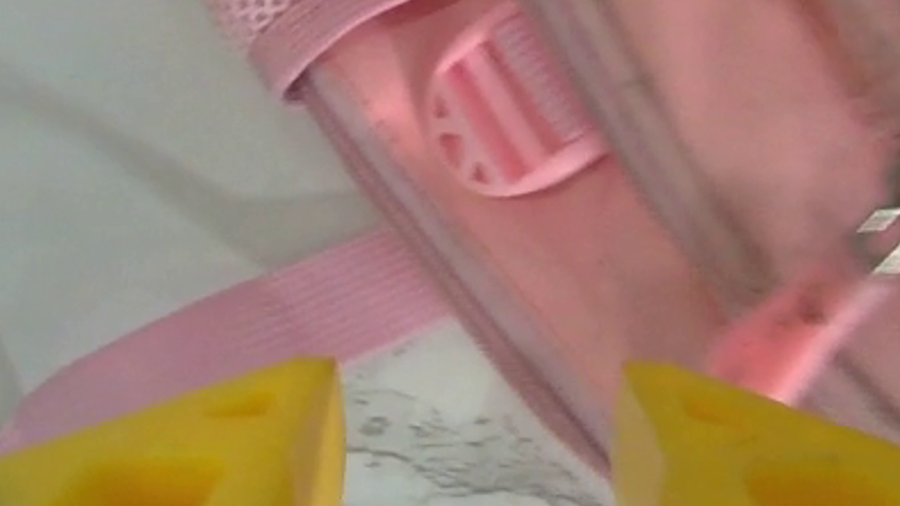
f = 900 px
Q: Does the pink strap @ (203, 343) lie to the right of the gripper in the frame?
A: no
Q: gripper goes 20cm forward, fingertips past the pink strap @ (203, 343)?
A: yes
